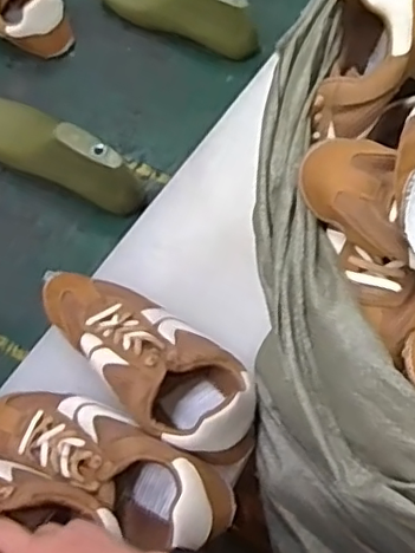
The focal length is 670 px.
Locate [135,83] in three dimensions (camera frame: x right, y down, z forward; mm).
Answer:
(-99, -269, 948)

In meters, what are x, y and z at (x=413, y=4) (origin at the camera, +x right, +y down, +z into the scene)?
(0.154, -0.203, 0.490)

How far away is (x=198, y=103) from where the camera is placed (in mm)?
911

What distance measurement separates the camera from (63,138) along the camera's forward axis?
0.78 meters

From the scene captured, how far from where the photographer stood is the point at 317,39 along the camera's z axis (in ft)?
1.73

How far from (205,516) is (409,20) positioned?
0.41m

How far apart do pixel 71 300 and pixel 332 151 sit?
304 millimetres

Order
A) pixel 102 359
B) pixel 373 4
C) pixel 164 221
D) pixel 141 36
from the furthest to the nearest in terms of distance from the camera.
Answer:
pixel 141 36
pixel 164 221
pixel 102 359
pixel 373 4

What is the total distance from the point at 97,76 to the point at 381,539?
2.344ft

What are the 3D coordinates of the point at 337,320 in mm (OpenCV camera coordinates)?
(89, 30, 455)

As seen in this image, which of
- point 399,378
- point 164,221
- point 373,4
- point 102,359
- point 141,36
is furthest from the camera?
point 141,36

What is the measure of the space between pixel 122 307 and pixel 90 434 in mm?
130

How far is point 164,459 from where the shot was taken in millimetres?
562

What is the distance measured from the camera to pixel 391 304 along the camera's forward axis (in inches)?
18.24

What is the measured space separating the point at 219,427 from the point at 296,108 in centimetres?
26.9

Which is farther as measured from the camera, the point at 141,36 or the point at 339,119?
the point at 141,36

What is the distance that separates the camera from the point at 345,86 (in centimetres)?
50.3

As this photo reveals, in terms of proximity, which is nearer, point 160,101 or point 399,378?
point 399,378

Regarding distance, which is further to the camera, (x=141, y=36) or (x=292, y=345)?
(x=141, y=36)

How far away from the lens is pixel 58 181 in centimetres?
78.9

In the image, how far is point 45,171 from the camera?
793 millimetres

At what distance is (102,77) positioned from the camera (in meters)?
0.96

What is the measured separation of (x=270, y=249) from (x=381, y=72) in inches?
6.20
